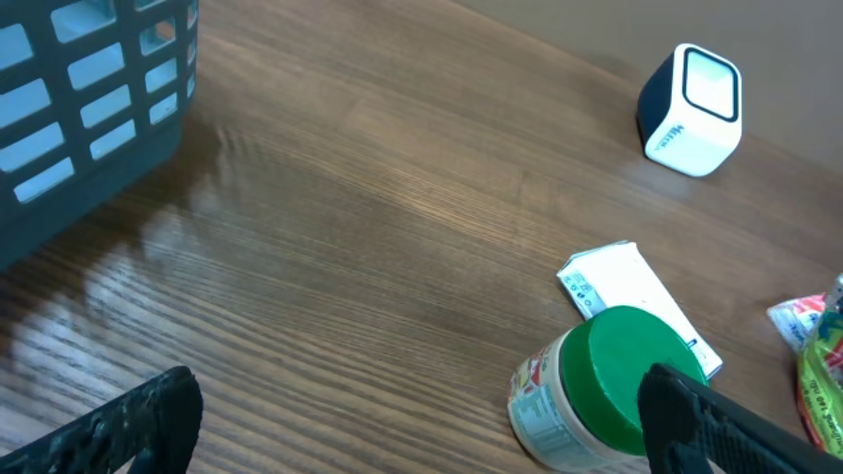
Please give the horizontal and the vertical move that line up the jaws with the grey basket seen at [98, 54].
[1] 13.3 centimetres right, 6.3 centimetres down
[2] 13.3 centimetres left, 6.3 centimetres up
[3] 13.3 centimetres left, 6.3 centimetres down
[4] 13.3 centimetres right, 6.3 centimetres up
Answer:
[2] 13.3 centimetres left, 6.3 centimetres up
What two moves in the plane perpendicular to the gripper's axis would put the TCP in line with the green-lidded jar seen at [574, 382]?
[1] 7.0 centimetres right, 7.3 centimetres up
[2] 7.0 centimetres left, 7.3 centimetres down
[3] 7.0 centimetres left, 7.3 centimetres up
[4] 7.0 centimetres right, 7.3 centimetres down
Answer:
[4] 7.0 centimetres right, 7.3 centimetres down
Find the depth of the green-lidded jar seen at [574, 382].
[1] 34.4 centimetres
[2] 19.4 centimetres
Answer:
[2] 19.4 centimetres
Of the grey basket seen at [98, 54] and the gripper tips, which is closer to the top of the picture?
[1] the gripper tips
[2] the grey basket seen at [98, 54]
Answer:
[2] the grey basket seen at [98, 54]
